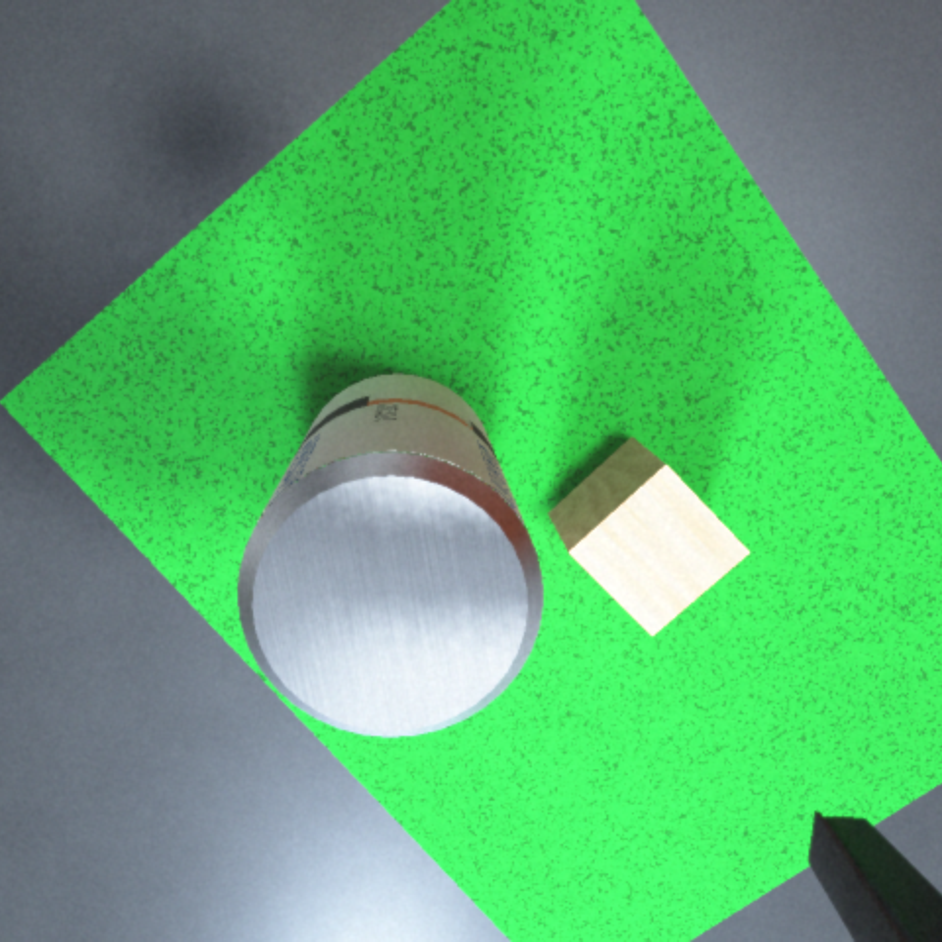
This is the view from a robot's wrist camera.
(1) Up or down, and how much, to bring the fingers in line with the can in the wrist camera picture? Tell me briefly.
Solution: Shift 0.8 cm up to line up.
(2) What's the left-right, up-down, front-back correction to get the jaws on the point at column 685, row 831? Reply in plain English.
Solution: 10.4 cm to the right, 15.3 cm down and 19.4 cm forward in the gripper frame.
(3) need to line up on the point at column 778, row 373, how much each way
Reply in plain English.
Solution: 12.1 cm to the right and 3.0 cm up to line up with the point at column 778, row 373.
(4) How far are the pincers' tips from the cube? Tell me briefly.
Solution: It measures 16.9 cm.
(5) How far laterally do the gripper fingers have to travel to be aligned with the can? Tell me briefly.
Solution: About 0.5 cm to the left.
